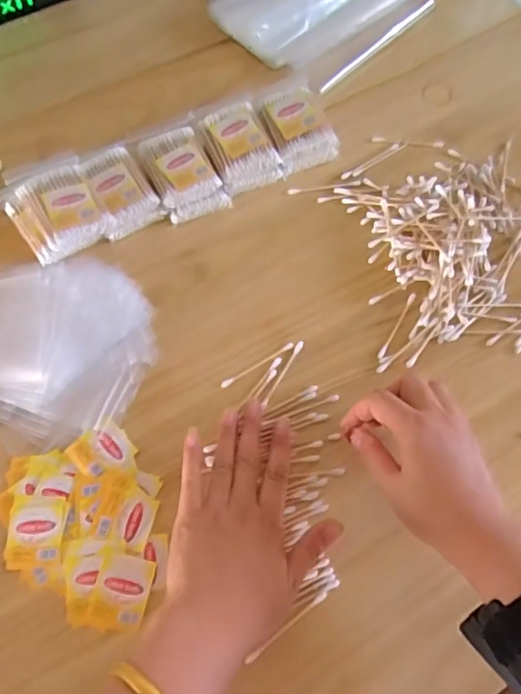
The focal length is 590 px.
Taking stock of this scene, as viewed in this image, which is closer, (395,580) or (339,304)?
(395,580)

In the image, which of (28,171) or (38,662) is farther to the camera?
(28,171)

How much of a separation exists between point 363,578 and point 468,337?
220 mm

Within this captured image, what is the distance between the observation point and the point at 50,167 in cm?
50.8

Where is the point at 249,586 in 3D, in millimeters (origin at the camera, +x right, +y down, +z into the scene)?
(-7, 153, 375)

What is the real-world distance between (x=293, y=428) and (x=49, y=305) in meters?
0.227

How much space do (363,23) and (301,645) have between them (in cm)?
60.0

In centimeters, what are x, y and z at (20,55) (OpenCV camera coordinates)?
(-26.0, -31.7, 63.0)

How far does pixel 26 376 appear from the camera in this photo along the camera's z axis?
0.476 metres

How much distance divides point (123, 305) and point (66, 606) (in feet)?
0.772

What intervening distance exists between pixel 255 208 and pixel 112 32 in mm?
273

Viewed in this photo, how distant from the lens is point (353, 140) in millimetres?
586

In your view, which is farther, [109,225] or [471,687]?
[109,225]

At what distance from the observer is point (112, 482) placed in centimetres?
45.7

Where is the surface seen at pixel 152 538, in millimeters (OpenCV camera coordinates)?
(-82, 144, 445)

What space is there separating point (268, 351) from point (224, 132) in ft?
0.691

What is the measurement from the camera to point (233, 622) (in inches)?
14.02

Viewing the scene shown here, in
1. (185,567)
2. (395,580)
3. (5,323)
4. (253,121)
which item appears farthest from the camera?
(253,121)

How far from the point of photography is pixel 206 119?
0.549 m

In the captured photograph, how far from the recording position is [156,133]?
21.54 inches

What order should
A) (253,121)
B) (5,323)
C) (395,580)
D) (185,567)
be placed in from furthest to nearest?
(253,121) → (5,323) → (395,580) → (185,567)

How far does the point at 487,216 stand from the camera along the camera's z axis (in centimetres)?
54.1

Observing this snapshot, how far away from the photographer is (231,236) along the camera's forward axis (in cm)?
54.2
